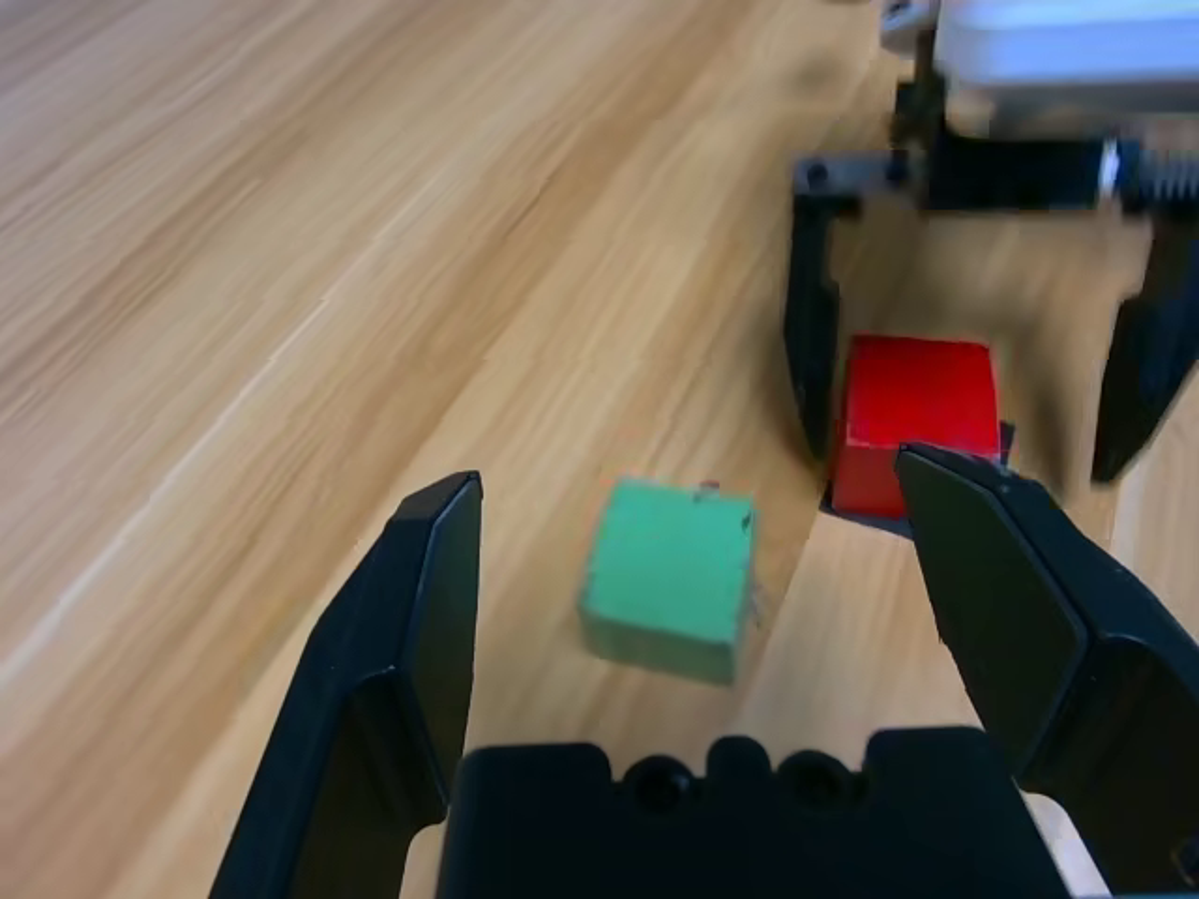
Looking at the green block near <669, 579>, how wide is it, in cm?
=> 4 cm
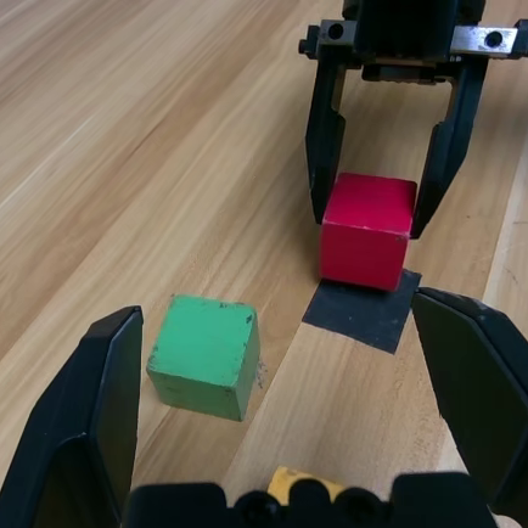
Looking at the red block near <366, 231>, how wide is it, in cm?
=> 4 cm
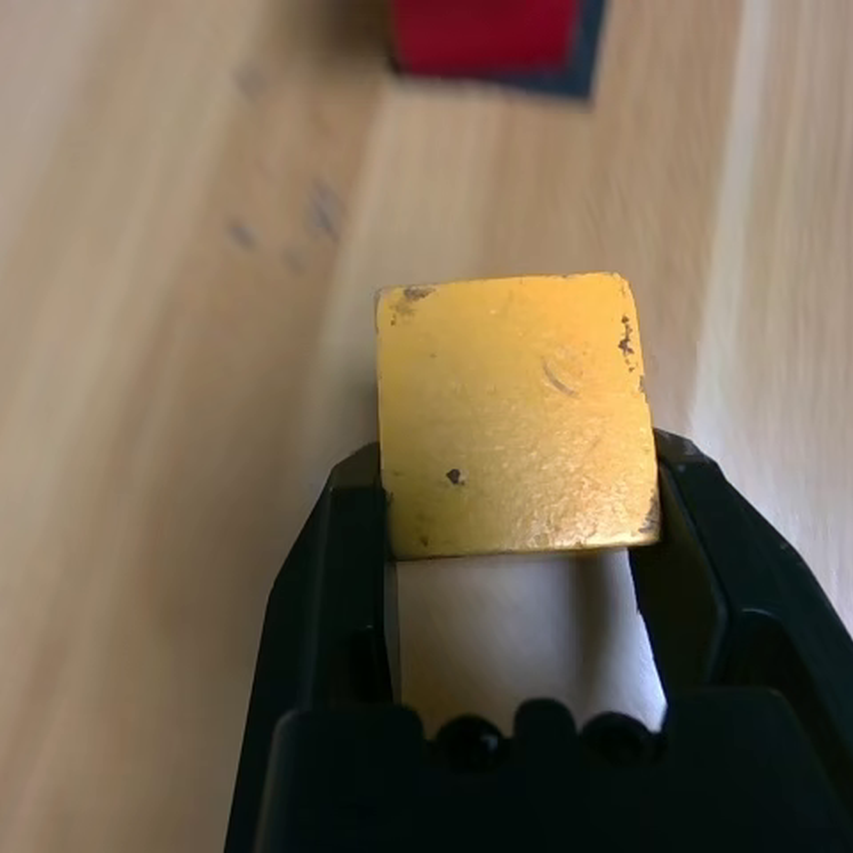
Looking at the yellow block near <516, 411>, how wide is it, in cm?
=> 4 cm
